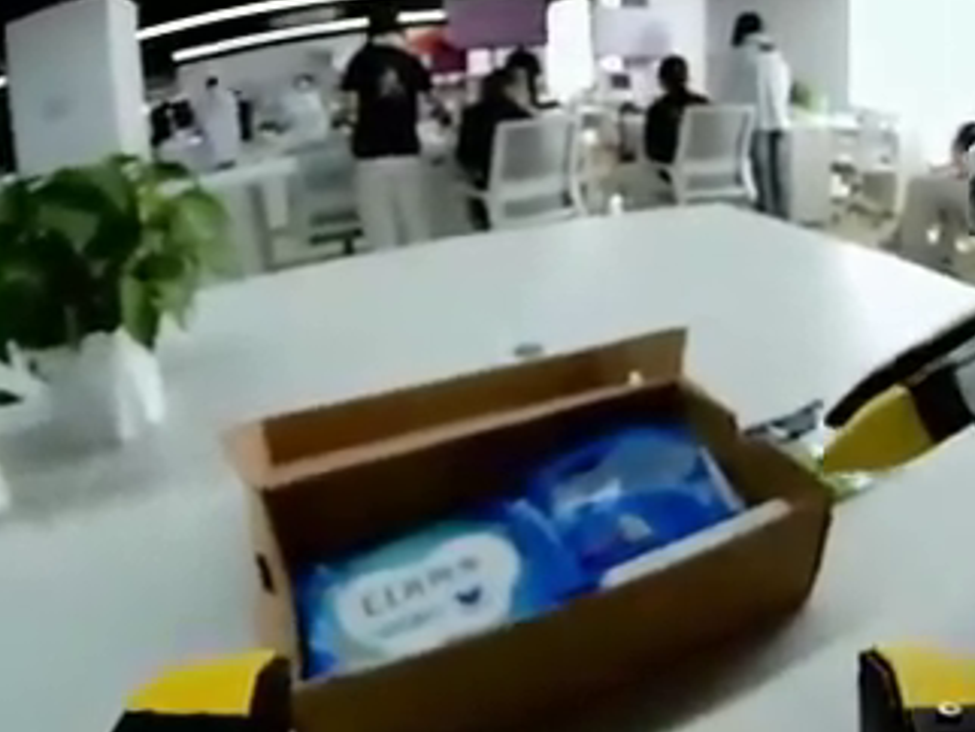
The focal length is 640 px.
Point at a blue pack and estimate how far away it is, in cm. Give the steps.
Pixel: (634, 488)
Edges: (556, 531), (708, 455)
Apparent span = sqrt((708 - 556)^2 + (531 - 455)^2) = 170 px
Real span: about 10.6 cm
Depth = focal length * real span / apparent span = 640 * 10.6 / 170 = 39.9 cm
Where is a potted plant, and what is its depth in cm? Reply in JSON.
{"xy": [49, 252], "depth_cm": 42.0}
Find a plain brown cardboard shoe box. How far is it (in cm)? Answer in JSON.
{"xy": [352, 473], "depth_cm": 35.9}
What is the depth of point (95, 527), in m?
0.431
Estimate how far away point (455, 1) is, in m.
3.035
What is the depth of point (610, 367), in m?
0.555
